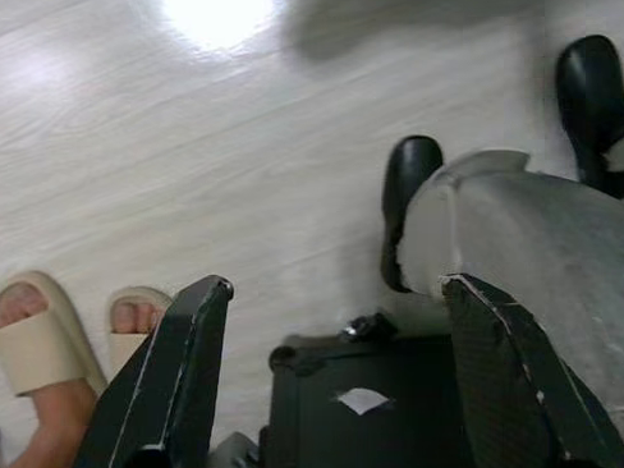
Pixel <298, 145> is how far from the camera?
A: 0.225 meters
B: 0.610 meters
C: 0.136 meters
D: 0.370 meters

B

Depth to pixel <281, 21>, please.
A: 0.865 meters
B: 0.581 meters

B

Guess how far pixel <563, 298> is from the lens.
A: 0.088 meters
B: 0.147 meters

B

